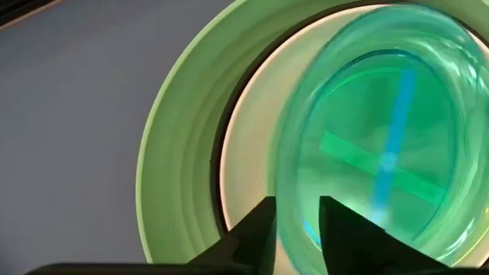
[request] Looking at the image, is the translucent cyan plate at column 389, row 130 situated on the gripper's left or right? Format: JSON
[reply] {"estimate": "right"}
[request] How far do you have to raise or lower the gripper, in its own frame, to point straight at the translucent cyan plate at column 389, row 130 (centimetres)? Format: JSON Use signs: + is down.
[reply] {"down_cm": -0.9}
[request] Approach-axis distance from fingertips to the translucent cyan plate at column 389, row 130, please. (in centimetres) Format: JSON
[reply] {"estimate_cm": 8.8}
